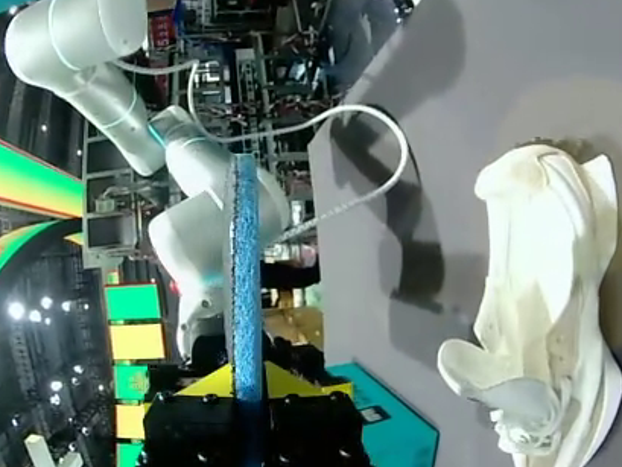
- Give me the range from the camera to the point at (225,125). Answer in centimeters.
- Somewhere near 233.4 cm.
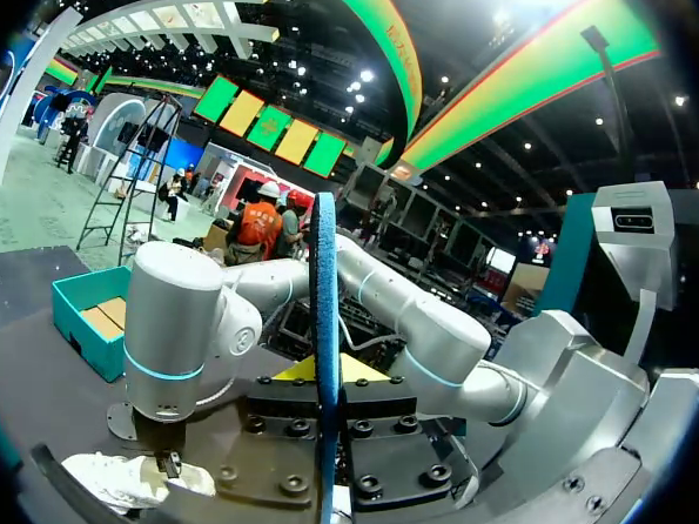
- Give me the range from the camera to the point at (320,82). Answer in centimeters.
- Somewhere near 538.7 cm.
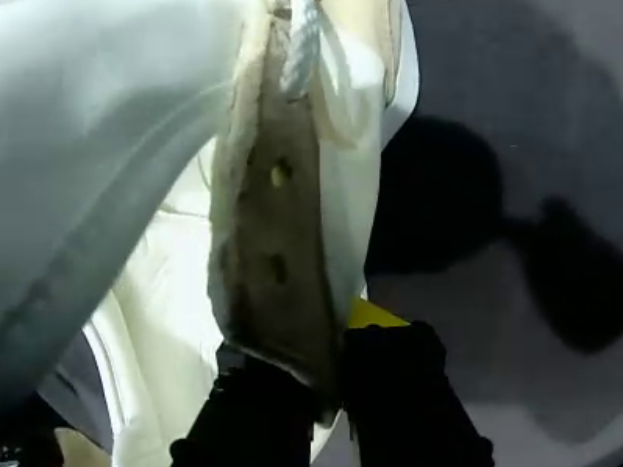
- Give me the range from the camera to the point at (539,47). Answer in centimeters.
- Somewhere near 10.7 cm.
